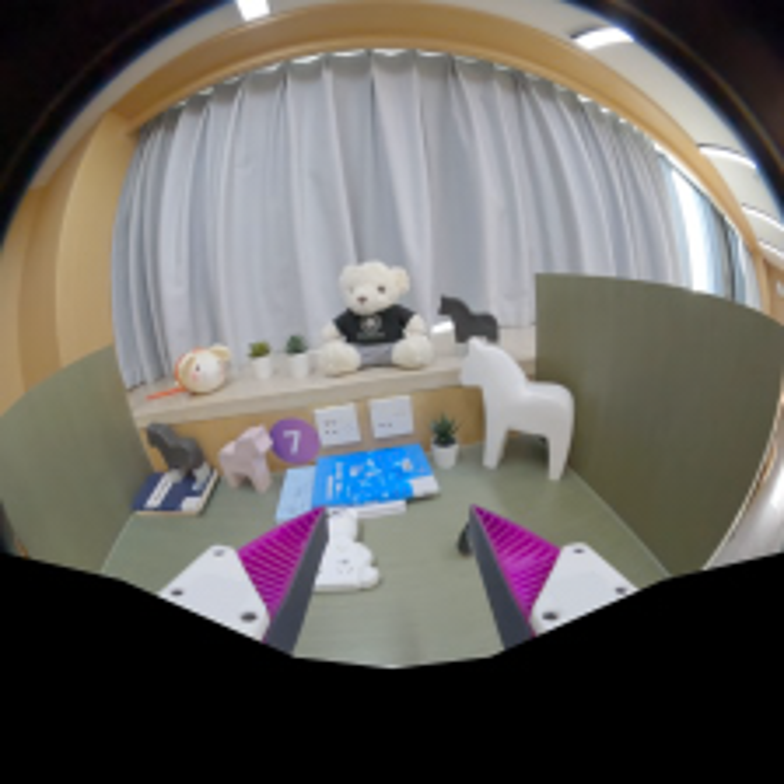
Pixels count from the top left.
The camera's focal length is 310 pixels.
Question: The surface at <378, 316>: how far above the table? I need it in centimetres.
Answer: Its height is 31.1 cm.

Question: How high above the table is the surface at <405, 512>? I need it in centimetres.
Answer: It's 0.0 cm up.

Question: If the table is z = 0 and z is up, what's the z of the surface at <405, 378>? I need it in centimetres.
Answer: Its height is 18.8 cm.

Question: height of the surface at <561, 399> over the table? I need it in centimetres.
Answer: Its height is 17.3 cm.

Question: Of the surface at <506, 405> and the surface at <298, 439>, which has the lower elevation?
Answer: It's the surface at <298, 439>.

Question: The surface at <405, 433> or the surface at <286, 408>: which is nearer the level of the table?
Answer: It's the surface at <405, 433>.

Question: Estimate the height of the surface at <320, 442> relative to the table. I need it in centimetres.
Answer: Its height is 7.0 cm.

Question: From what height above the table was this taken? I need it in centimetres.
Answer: The camera is at 39.3 cm.

